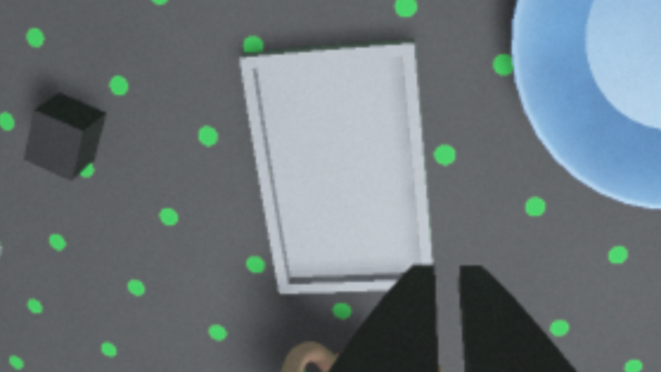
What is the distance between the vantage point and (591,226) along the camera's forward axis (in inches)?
14.66

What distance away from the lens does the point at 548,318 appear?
0.40m

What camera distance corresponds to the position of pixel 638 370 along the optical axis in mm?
403

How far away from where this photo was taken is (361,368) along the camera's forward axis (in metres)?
0.13

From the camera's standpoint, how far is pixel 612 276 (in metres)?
0.38

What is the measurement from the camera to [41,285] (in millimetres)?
438

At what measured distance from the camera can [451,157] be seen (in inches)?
14.53
